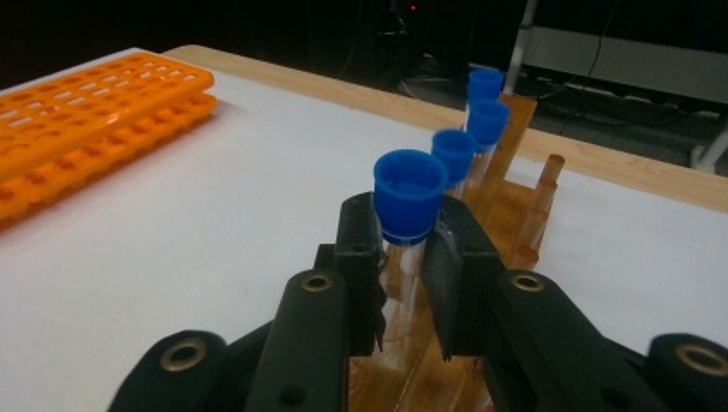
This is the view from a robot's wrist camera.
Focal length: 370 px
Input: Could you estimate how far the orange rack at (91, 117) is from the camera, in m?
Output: 0.310 meters
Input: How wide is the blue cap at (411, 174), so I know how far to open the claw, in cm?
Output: 1.4 centimeters
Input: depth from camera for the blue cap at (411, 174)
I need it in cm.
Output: 8.8 centimeters
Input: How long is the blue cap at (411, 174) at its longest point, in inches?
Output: 0.9 inches
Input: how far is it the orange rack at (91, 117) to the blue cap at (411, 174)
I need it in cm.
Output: 33.3 centimeters
